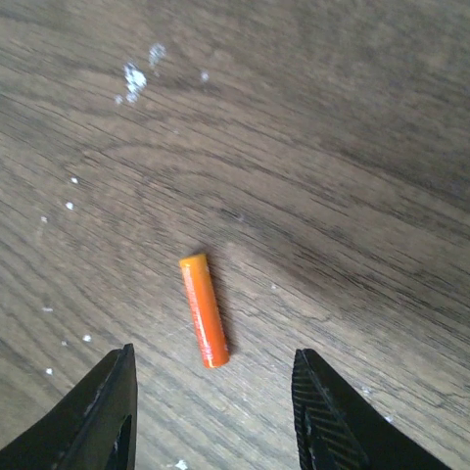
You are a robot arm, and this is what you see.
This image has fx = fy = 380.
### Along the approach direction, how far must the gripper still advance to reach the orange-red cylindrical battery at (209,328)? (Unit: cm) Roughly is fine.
Something like 4 centimetres.

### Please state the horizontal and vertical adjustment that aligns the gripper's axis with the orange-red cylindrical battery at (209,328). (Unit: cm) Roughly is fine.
The gripper should go 1 centimetre to the left and 2 centimetres down.

